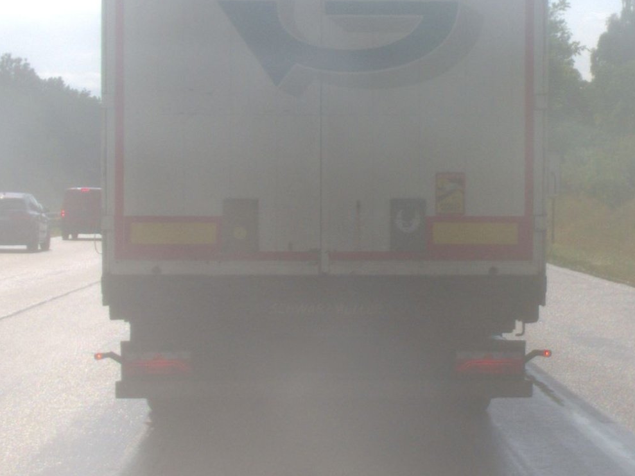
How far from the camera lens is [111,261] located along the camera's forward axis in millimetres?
12572

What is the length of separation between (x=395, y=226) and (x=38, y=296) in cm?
206

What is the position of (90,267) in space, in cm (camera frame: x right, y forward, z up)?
(-127, 1230, -17)

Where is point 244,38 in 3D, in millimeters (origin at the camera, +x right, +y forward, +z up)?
(-414, 12407, 1120)

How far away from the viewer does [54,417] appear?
39.8ft

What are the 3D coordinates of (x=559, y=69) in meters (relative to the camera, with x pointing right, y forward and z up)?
(1.36, 12.38, 0.94)

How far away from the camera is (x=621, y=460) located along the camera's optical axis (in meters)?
12.8

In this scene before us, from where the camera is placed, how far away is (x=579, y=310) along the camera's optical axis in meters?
12.3

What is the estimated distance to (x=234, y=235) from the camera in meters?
12.3

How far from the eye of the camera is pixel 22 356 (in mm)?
12126

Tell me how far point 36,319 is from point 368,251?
6.35ft

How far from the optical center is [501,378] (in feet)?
41.1

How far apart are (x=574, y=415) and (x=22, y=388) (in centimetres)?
307

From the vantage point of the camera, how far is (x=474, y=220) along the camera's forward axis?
12341 millimetres

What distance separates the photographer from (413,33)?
1234cm

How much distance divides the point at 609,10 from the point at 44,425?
12.7ft

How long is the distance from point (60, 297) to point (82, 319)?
6.9 inches

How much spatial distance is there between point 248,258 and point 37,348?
1.27 meters
